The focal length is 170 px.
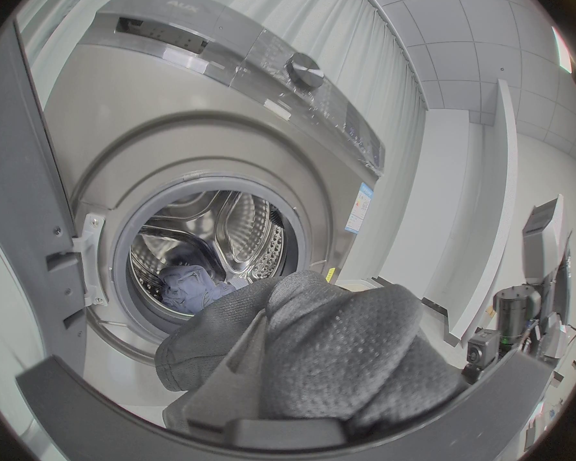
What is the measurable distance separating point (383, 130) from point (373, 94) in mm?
331

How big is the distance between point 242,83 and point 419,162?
2.820m

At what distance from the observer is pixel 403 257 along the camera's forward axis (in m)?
2.040

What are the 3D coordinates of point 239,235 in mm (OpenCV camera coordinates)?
(-168, 18, 565)

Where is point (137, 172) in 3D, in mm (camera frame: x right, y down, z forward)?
(-164, -63, 136)

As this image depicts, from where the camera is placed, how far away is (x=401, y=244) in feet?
6.846

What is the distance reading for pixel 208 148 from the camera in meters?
0.172

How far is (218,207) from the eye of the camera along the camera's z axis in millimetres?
469

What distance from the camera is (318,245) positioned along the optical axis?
0.338m

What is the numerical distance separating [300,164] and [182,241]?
1.382 feet

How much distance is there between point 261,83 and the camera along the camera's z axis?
0.526 ft

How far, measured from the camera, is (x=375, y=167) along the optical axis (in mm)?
335

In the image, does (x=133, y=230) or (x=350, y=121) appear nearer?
(x=133, y=230)

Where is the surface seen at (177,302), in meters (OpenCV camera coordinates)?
(-0.271, 0.182, 0.348)

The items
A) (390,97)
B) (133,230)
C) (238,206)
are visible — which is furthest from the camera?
(390,97)

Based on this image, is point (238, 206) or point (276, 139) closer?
point (276, 139)

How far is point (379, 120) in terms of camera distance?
116.0cm

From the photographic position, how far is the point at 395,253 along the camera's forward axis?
2126 millimetres

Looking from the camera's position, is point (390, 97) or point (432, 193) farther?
point (432, 193)

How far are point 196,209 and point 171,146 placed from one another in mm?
319

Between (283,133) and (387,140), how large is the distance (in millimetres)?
1619

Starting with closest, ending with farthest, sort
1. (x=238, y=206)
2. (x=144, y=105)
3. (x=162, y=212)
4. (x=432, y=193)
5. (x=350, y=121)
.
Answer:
(x=144, y=105), (x=350, y=121), (x=162, y=212), (x=238, y=206), (x=432, y=193)

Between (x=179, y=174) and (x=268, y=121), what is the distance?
0.420 ft
